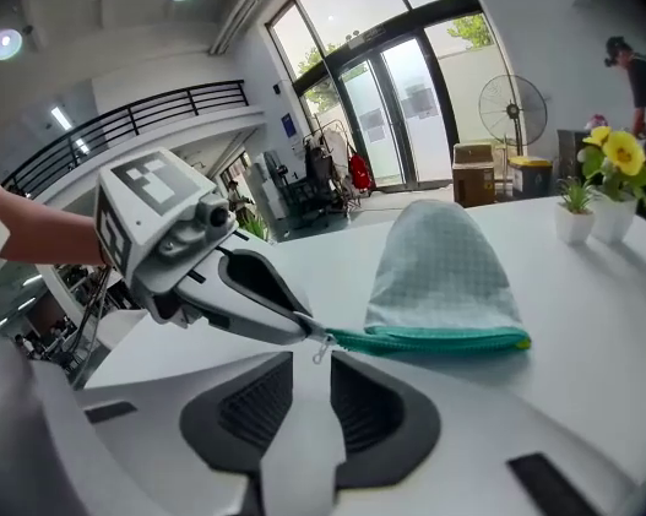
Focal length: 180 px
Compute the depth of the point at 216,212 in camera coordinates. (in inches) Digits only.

5.0

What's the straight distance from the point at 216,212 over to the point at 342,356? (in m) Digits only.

0.134

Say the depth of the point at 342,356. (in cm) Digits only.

9.6

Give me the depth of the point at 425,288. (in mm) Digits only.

161

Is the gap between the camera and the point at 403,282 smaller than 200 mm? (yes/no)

Yes

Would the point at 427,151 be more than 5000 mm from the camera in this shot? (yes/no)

No

